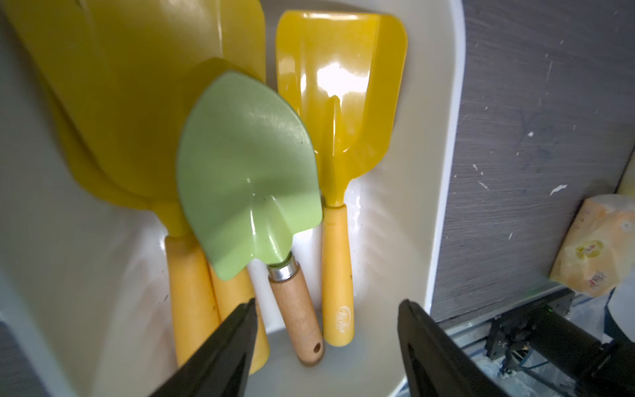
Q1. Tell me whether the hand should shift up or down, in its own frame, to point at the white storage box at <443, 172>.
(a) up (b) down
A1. (a) up

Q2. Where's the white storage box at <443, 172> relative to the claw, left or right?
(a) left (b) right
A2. (b) right

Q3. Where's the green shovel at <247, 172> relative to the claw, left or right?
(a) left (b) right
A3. (a) left

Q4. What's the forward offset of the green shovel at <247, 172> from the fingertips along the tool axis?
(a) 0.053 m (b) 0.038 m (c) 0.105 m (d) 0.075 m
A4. (b) 0.038 m

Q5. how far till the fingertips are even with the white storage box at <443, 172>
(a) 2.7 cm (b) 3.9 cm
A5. (b) 3.9 cm

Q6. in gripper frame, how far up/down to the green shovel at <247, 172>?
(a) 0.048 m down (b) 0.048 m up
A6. (b) 0.048 m up

